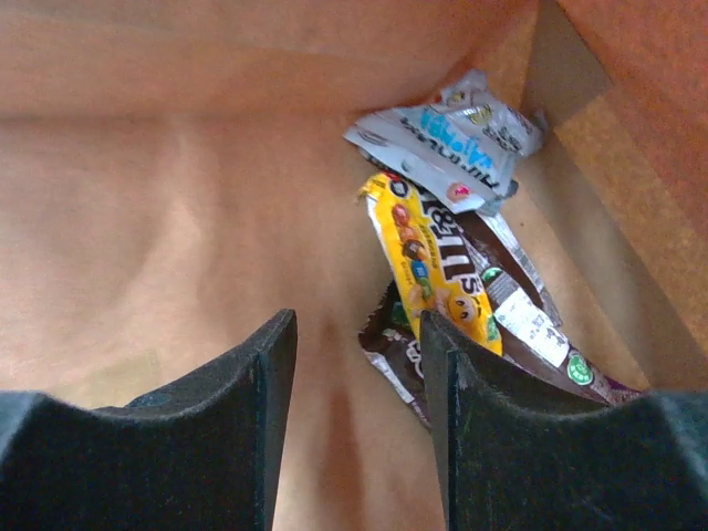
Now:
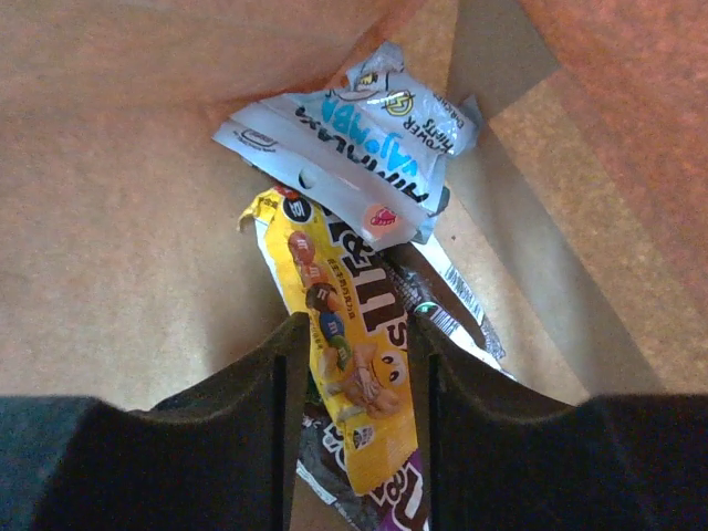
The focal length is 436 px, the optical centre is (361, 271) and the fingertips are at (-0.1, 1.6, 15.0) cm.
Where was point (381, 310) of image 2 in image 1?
[457, 266]
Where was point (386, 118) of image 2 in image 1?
[469, 126]
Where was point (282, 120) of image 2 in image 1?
[391, 125]
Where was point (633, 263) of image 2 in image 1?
[677, 247]
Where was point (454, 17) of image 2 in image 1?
[528, 48]
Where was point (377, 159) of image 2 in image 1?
[461, 156]
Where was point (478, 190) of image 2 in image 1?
[544, 186]
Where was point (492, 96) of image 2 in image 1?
[557, 109]
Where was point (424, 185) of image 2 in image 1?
[496, 176]
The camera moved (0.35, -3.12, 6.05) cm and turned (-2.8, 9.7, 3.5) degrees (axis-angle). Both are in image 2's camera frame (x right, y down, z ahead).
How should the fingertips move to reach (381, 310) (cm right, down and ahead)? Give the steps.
Match in image 1: (457, 266)
Lens distortion: small
With the camera's turn undone = (457, 266) rotated by (2.8, -9.7, -3.5) degrees = (381, 241)
Parallax in y = 241 - 310 = -69 px
Pixels from centre = 241 - 271 = -30 px
Depth = (focal length × move down - pixels from centre × move ahead) / parallax = (436 × (-3.12) - (-30) × 6.05) / (-69) = (-1360.32 - (-181.5)) / (-69) = -1178.82 / (-69) = 17.1 cm
Right of the camera = (x - centre x) × depth / focal length = (381 - 361) × 17.1 / 436 = 0.8 cm
Down from the camera = (y - centre y) × depth / focal length = (310 - 271) × 17.1 / 436 = 1.5 cm
Offset = (right, down, depth) - fingertips = (0.8, 1.5, 17.1) - (-0.1, 1.6, 15.0) = (0.9, -0.1, 2.1) cm
Between the fingers? maybe
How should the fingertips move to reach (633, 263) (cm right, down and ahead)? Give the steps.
Match in image 1: (677, 247)
Lens distortion: small
With the camera's turn undone = (677, 247) rotated by (2.8, -9.7, -3.5) degrees = (575, 214)
Parallax in x = 575 - 633 = -58 px
Pixels from centre = 575 - 361 = 214 px
Depth = (focal length × move right - pixels from centre × move ahead) / parallax = (436 × 0.35 - 214 × 6.05) / (-58) = (152.6 - 1294.7) / (-58) = -1142.1 / (-58) = 19.7 cm
Right of the camera ≈ 12.5 cm
Down from the camera ≈ -0.3 cm
Offset = (right, down, depth) - fingertips = (12.5, -0.3, 19.7) - (-0.1, 1.6, 15.0) = (12.6, -1.9, 4.7) cm
Between the fingers? no
